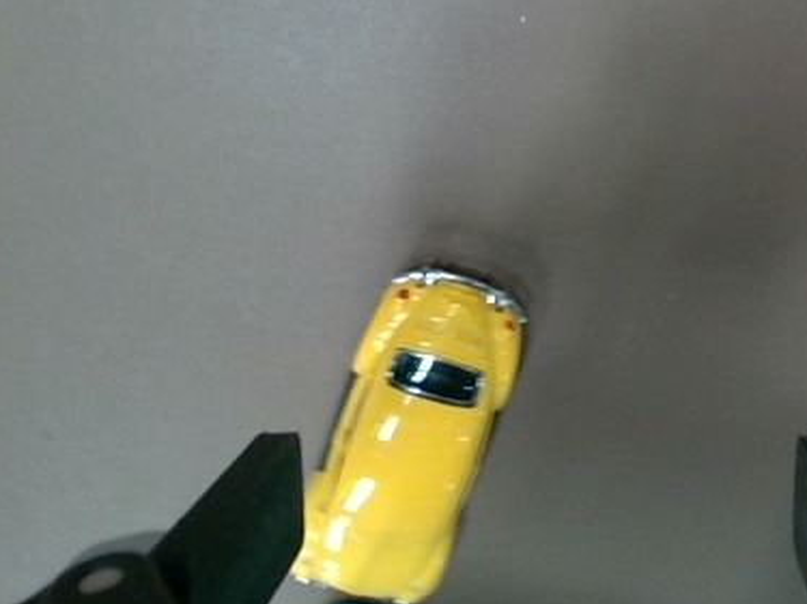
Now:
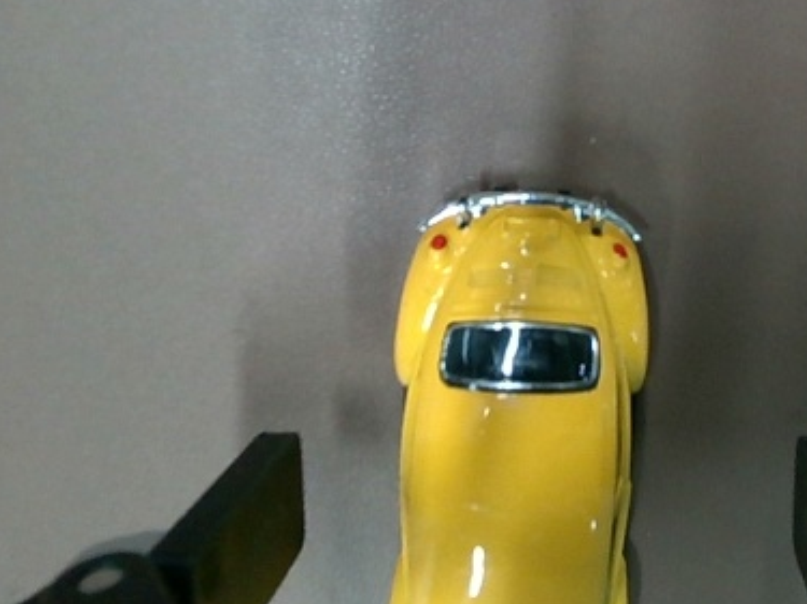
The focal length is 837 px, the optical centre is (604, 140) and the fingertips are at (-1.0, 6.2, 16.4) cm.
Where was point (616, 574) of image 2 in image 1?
[459, 518]
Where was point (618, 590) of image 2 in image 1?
[451, 528]
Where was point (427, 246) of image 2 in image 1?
[394, 294]
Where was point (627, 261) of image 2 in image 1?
[513, 333]
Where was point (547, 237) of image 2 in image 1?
[468, 307]
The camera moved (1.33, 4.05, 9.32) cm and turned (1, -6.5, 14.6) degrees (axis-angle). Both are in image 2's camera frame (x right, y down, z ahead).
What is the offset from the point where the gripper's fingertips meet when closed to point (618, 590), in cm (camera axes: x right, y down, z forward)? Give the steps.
Same point in image 1: (451, 528)
Lens distortion: small
With the camera's turn undone = (451, 528) rotated by (-1, 6.5, -14.6) degrees = (650, 557)
Disparity in y = 557 − 590 = -33 px
Pixels from centre = 557 − 140 = 417 px
Depth = (focal length × move down − pixels from centre × move ahead) ÷ disparity = (837 × 4.05 − 417 × 9.32) ÷ (-33) = (3389.85 − 3886.44) ÷ (-33) = -496.59 ÷ (-33) = 15.0 cm
Right of the camera = (x − centre x) × depth ÷ focal length = (618 − 604) × 15.0 ÷ 837 = 0.3 cm
Down from the camera = (y − centre y) × depth ÷ focal length = (590 − 140) × 15.0 ÷ 837 = 8.1 cm
Offset = (right, down, depth) − fingertips = (0.3, 8.1, 15.0) − (-1.0, 6.2, 16.4) = (1.3, 1.9, -1.4) cm
Between the fingers? no
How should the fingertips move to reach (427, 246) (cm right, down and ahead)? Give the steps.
Same point in image 1: (394, 294)
Lens distortion: small
With the camera's turn undone = (394, 294) rotated by (-1, 6.5, -14.6) degrees = (537, 341)
Disparity in x = 537 − 427 = 110 px
Pixels from centre = 537 − 604 = -67 px
Depth = (focal length × move right − pixels from centre × move ahead) ÷ disparity = (837 × 1.33 − (-67) × 9.32) ÷ 110 = (1113.21 − (-624.44)) ÷ 110 = 1737.65 ÷ 110 = 15.8 cm
Right of the camera = (x − centre x) × depth ÷ focal length = (427 − 604) × 15.8 ÷ 837 = -3.3 cm
Down from the camera = (y − centre y) × depth ÷ focal length = (246 − 140) × 15.8 ÷ 837 = 2.0 cm
Offset = (right, down, depth) − fingertips = (-3.3, 2.0, 15.8) − (-1.0, 6.2, 16.4) = (-2.3, -4.2, -0.6) cm
Between the fingers? no
